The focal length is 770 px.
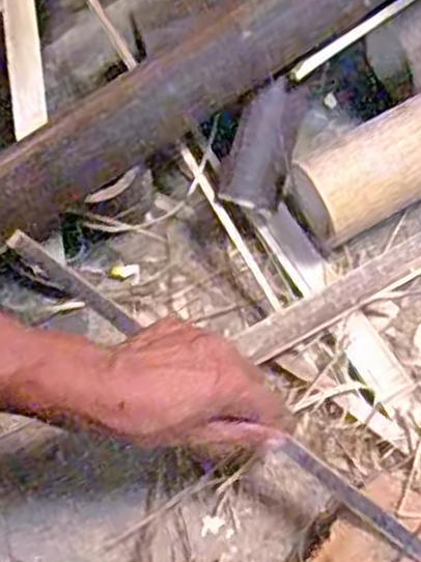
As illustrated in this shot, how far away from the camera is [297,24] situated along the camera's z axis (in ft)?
1.886

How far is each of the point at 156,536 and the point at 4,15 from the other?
1.385ft

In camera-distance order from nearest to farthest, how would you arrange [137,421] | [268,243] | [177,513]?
[137,421]
[177,513]
[268,243]

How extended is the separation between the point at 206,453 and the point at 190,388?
115 millimetres

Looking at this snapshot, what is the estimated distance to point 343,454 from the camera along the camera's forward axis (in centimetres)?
56.4

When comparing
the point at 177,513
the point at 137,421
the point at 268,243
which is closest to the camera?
the point at 137,421

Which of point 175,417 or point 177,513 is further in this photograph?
point 177,513

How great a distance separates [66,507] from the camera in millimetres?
568

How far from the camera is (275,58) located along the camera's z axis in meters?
0.581

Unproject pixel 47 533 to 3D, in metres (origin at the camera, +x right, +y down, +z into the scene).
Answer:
(-0.122, 0.188, 0.563)

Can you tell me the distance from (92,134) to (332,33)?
189 millimetres

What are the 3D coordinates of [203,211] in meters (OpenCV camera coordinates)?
(-0.005, -0.055, 0.628)

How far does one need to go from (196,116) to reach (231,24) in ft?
0.228

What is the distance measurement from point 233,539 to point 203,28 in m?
0.376

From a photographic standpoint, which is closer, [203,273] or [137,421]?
[137,421]

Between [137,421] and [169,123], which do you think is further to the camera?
[169,123]

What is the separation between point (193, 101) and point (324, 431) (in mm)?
259

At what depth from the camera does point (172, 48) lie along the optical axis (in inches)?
23.05

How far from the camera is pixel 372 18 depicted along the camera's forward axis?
593 millimetres

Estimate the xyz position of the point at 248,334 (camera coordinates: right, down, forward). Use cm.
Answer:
(2.8, 4.0, 57.2)

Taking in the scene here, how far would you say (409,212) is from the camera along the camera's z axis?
2.041 feet

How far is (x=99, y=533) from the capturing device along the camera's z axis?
0.558 meters

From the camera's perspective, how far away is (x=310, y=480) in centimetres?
56.6
